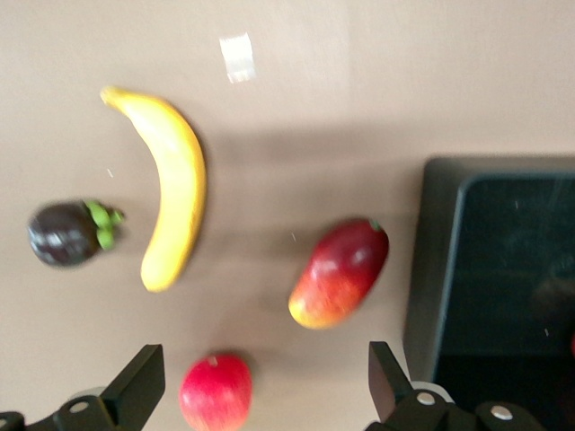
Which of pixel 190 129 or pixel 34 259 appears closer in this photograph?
pixel 190 129

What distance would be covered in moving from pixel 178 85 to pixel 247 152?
8.1 centimetres

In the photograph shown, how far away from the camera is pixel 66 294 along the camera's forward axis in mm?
379

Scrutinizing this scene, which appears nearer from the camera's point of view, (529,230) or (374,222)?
(374,222)

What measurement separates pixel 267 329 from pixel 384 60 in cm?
29.0

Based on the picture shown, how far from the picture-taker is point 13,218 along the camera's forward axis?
348 millimetres

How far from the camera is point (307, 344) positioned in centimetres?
38.9

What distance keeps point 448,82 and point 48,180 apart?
375mm

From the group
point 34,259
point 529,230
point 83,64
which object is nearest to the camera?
point 83,64

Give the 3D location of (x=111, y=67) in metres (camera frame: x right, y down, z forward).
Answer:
(-0.152, -0.129, 0.293)

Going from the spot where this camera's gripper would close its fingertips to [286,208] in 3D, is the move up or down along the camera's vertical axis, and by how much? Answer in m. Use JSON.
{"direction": "up", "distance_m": 0.072}

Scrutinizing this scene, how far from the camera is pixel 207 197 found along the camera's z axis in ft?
1.089

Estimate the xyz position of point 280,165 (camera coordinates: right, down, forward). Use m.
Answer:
(-0.009, -0.049, 0.318)

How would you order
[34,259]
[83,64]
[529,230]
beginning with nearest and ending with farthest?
[83,64] → [529,230] → [34,259]

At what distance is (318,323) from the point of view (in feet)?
1.066

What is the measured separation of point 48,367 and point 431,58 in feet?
1.740

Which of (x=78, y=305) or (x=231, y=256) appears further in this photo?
(x=78, y=305)

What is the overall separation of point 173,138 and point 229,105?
56 mm

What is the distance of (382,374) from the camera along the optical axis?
12.6cm

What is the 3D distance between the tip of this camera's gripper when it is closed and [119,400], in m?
0.068

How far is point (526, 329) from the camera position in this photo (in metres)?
0.368

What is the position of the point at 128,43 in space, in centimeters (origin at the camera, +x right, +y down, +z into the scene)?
(-13.4, -14.6, 28.6)

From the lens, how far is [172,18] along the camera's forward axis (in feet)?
0.912

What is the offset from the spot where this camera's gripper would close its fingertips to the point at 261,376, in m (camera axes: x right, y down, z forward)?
(-0.023, 0.123, 0.245)

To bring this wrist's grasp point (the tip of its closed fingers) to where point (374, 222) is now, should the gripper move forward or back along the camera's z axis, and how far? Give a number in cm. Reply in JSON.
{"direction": "forward", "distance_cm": 13.9}

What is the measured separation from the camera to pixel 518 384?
341mm

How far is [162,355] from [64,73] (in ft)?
0.892
